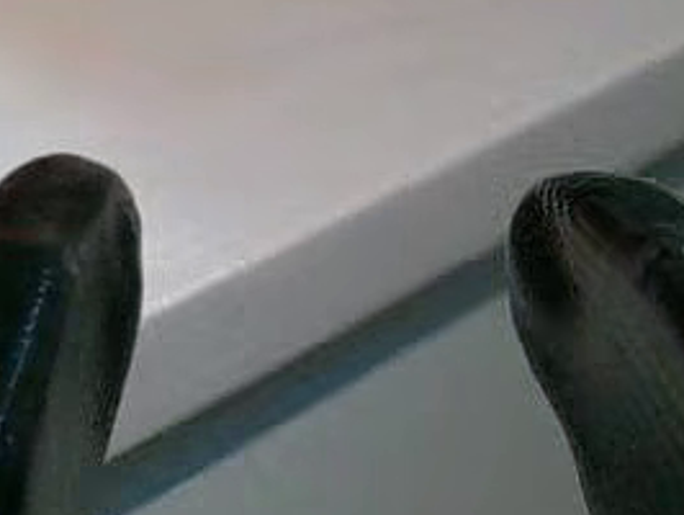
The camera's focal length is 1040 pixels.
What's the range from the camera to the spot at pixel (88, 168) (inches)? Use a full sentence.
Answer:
The spot at pixel (88, 168) is at a depth of 3.9 in.
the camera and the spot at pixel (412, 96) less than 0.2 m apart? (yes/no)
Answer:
No
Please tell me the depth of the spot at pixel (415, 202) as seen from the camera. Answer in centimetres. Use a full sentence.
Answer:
From where the picture was taken, the spot at pixel (415, 202) is about 26.9 cm away.
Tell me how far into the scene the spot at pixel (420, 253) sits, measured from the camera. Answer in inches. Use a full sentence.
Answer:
Seen from the camera, the spot at pixel (420, 253) lies at a depth of 11.0 in.
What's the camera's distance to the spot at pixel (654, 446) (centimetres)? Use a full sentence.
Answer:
In camera coordinates, the spot at pixel (654, 446) has a depth of 8.0 cm.
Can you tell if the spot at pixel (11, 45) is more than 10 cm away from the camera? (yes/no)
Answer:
Yes
